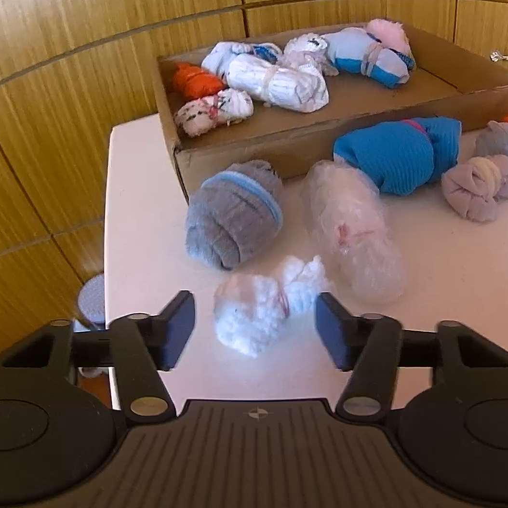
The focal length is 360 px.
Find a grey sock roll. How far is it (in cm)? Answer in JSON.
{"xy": [233, 216], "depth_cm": 16.8}
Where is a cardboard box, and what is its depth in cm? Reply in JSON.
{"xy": [452, 81], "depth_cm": 33.8}
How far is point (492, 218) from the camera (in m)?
0.19
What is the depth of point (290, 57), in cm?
32.1
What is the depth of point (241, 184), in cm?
17.2
